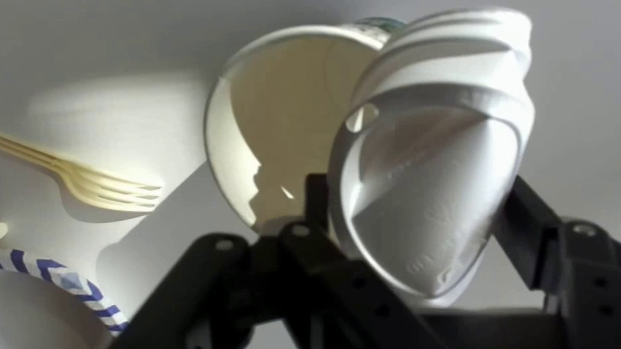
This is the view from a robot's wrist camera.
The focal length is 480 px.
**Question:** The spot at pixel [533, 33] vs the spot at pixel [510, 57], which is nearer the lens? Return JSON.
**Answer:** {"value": "spot at pixel [510, 57]"}

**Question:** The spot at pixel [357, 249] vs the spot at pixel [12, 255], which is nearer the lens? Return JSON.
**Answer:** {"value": "spot at pixel [357, 249]"}

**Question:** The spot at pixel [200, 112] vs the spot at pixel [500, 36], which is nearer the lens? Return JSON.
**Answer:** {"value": "spot at pixel [500, 36]"}

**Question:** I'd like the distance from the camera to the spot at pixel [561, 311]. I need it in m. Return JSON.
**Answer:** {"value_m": 0.093}

